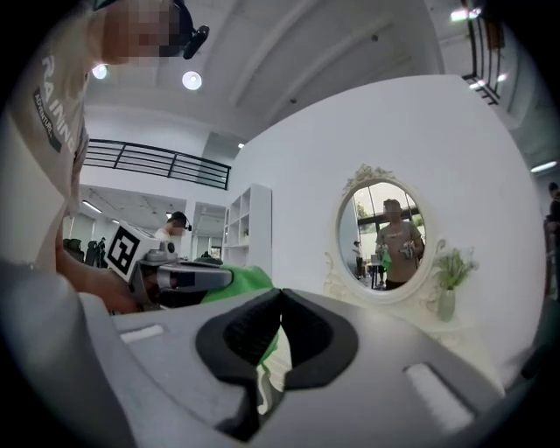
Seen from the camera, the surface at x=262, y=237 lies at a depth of 1.37 meters.
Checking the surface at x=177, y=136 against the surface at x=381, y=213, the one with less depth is the surface at x=381, y=213.
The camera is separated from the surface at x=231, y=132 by 3.78 meters.
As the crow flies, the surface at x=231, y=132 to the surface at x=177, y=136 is 1.76 meters.
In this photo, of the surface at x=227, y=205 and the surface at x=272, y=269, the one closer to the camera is the surface at x=272, y=269.
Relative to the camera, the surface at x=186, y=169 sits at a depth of 3.07 meters.
